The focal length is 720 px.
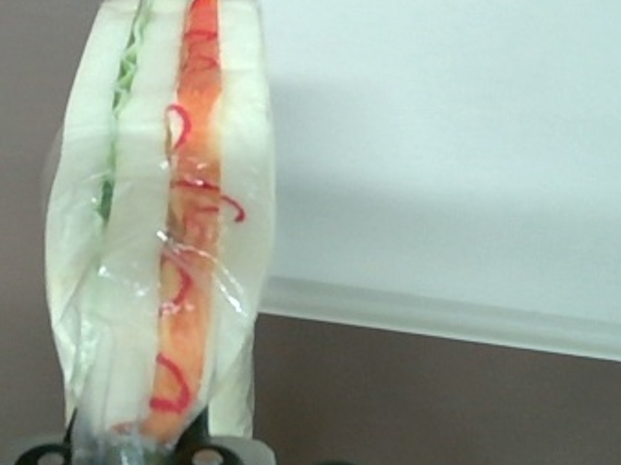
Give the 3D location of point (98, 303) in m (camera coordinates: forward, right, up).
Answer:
(0.135, -0.041, -0.014)

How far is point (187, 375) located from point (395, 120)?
0.28m

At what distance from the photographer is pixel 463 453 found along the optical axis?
0.45 metres

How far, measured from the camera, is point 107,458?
0.13 metres

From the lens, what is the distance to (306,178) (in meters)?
0.39

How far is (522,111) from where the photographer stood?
0.39m

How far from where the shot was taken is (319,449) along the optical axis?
0.44 m

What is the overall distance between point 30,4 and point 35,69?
34 millimetres

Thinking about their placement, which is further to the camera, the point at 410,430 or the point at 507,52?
the point at 410,430

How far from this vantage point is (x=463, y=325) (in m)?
0.43

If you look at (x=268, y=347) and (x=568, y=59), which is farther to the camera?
(x=268, y=347)

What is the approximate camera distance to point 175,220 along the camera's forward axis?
14.3 centimetres

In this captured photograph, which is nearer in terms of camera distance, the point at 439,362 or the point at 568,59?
the point at 568,59

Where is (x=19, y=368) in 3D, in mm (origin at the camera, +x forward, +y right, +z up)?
(407, -171, -80)

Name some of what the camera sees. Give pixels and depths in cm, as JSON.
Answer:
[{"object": "tray", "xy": [494, 74], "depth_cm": 38.6}, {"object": "sandwich", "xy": [163, 229], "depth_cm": 14.2}]

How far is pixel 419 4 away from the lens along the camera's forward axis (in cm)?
37.1

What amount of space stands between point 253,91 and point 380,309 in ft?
0.88

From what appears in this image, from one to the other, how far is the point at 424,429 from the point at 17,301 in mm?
249
